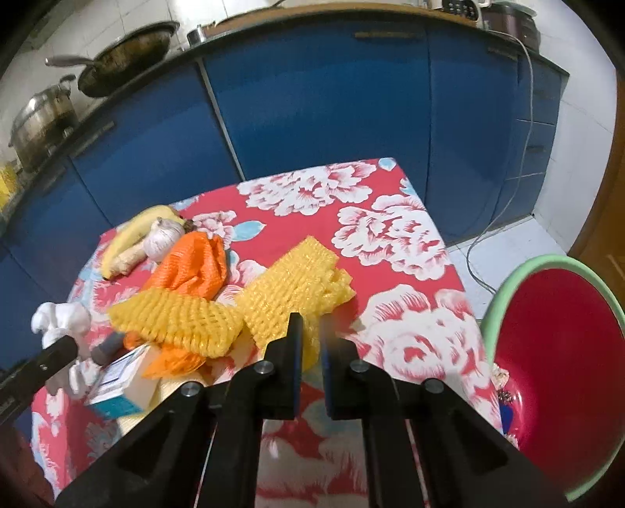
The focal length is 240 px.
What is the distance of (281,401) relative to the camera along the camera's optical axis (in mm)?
64

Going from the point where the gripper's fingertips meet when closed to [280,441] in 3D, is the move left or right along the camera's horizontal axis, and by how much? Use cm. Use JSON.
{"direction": "left", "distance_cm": 1.9}

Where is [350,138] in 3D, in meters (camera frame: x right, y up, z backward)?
(0.085, 0.259, -0.466)

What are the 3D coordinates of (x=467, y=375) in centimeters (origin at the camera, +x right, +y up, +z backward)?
(9.5, -7.1, -11.0)

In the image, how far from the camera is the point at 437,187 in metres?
0.60

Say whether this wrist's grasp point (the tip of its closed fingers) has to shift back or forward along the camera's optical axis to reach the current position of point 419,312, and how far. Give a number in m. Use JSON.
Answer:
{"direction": "forward", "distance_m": 0.019}

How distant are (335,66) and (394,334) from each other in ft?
1.51

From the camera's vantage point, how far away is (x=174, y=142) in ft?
1.26

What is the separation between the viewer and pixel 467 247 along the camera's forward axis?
815mm

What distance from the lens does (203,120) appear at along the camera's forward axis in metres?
0.37

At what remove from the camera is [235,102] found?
0.36m

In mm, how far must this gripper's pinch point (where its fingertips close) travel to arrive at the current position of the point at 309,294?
24

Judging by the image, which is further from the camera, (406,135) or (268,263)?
(406,135)

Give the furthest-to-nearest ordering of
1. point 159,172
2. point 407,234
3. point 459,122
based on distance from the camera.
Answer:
point 459,122
point 159,172
point 407,234

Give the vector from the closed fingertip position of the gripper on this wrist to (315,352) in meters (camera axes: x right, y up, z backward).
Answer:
(0.002, -0.017, -0.001)

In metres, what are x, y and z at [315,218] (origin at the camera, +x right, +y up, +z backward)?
(0.005, 0.041, -0.237)

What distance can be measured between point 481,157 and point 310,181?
2.024 ft

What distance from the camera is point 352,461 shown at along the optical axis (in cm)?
9.5

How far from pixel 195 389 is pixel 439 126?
65.2 centimetres

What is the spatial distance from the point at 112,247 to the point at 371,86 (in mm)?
536

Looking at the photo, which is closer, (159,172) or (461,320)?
(461,320)

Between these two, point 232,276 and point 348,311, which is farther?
point 232,276

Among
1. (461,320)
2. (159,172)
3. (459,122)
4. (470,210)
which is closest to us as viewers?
(461,320)

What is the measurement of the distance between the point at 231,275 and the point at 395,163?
241 mm

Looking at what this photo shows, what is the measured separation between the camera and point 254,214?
26.4 cm

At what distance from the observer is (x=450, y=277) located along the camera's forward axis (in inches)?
6.26

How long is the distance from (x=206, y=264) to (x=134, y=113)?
1.348 ft
